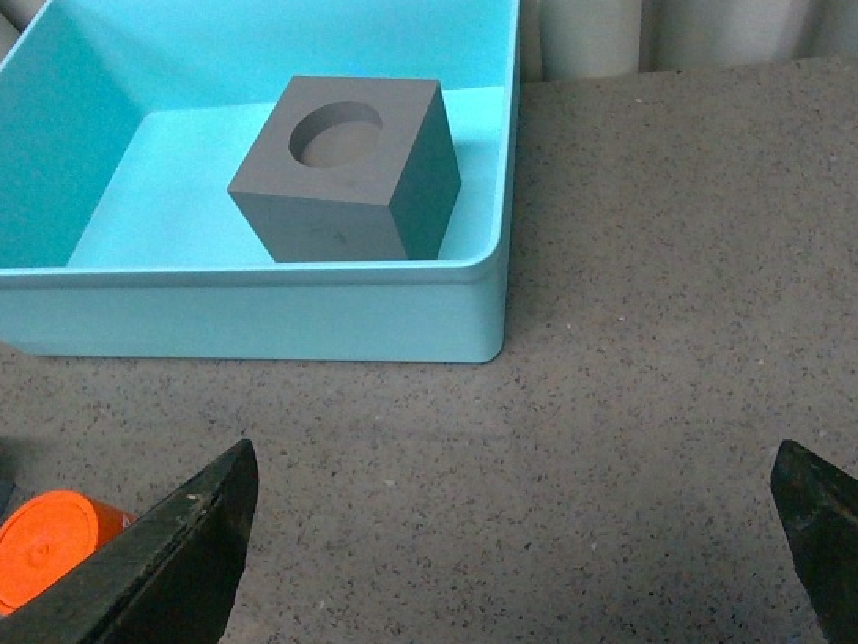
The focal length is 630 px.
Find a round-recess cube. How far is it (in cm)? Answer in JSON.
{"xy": [348, 167], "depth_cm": 30.7}
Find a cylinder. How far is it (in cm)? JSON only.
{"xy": [49, 553], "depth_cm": 22.9}
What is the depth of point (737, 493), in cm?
27.6
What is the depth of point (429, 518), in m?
0.293
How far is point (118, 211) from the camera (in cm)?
44.0
